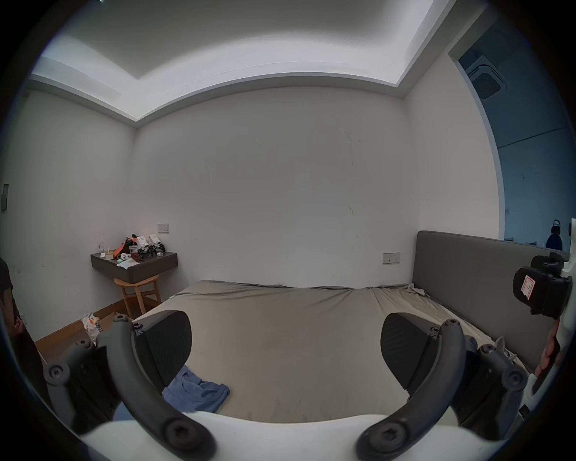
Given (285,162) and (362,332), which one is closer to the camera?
(362,332)

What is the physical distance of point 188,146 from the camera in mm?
1371

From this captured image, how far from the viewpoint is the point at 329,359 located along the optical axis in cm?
57.0

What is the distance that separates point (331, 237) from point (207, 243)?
1075 mm

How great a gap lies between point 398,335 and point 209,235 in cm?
154.7

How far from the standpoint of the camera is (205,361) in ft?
1.66

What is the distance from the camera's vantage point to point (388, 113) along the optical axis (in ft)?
3.94

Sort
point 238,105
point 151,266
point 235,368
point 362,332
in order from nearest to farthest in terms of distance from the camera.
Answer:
point 235,368 → point 362,332 → point 151,266 → point 238,105

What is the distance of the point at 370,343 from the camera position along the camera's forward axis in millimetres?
630

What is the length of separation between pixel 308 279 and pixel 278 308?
0.43 meters

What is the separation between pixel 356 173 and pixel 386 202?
350mm

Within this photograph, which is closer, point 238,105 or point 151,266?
point 151,266

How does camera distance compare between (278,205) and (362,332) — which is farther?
(278,205)

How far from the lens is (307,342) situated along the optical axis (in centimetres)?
69.4

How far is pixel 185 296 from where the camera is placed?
3.487 feet

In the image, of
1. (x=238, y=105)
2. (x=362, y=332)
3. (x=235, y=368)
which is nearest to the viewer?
(x=235, y=368)

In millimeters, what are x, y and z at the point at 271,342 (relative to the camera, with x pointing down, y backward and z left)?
(522, -688, 78)

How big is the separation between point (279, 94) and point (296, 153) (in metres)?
0.67

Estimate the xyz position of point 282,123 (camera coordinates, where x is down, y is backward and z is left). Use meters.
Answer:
(-0.932, -1.293, 0.051)

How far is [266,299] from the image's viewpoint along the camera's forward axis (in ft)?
3.73

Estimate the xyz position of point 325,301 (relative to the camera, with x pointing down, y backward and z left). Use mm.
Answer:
(495, -1113, -261)

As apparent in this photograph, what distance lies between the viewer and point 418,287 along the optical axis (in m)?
1.13

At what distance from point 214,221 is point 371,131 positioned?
5.284 feet
